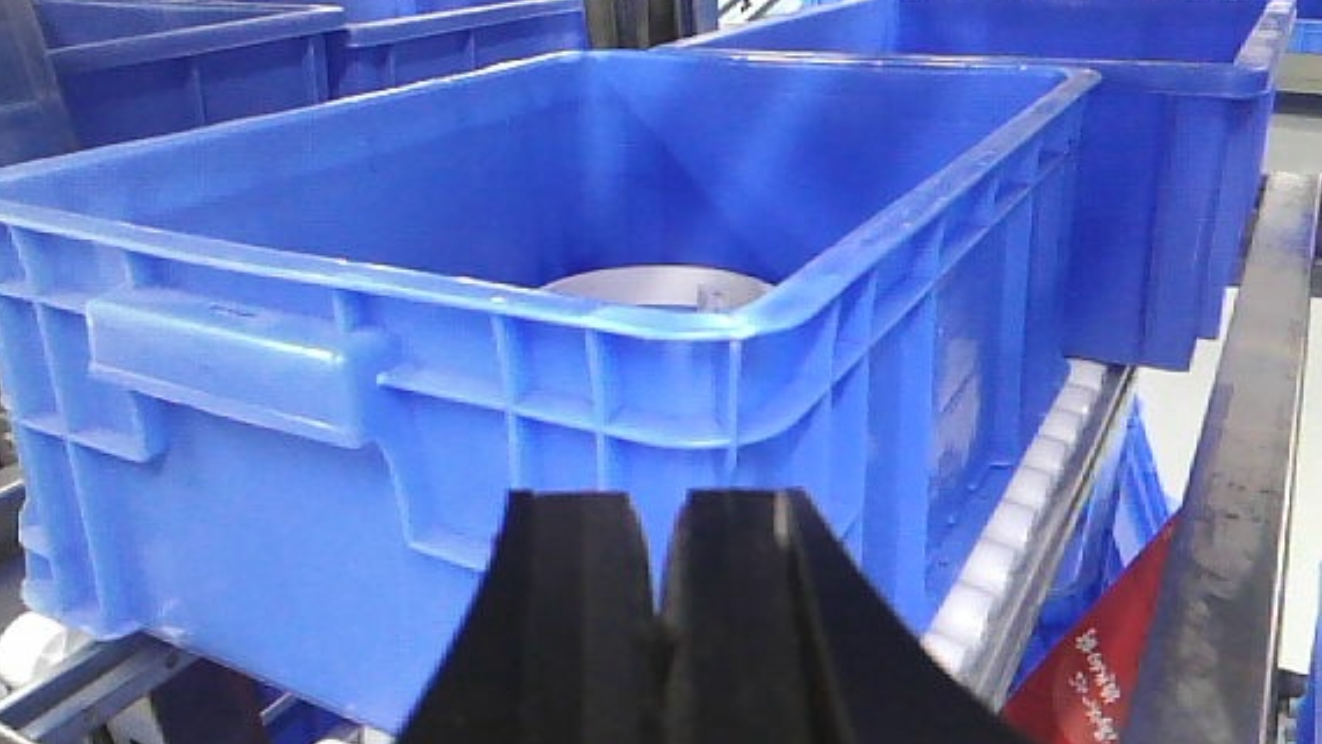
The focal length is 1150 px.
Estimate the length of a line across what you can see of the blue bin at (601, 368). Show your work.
Actual size: about 44.1 cm
Edge pixels: (26, 478), (1060, 282)
Apparent size = sqrt((1060 - 26)^2 + (478 - 282)^2) = 1052 px
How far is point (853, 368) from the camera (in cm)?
31.2
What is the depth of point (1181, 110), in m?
0.587
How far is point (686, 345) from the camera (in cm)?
25.8
